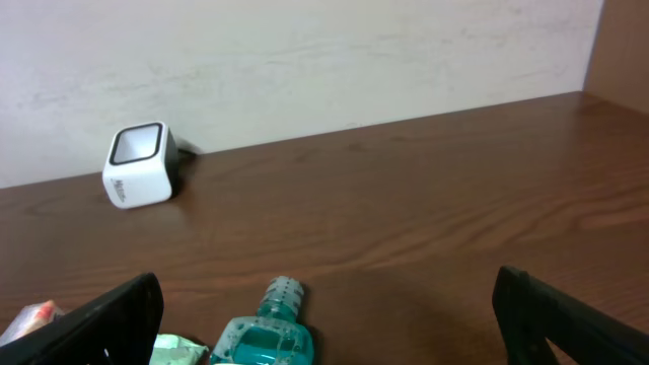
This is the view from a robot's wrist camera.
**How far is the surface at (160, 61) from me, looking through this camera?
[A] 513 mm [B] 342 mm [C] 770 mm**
[A] 513 mm

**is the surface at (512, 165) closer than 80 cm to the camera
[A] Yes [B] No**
[A] Yes

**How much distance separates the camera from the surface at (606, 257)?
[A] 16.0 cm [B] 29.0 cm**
[B] 29.0 cm

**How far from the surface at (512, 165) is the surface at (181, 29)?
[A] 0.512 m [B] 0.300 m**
[A] 0.512 m

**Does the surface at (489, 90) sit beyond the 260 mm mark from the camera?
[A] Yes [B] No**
[A] Yes

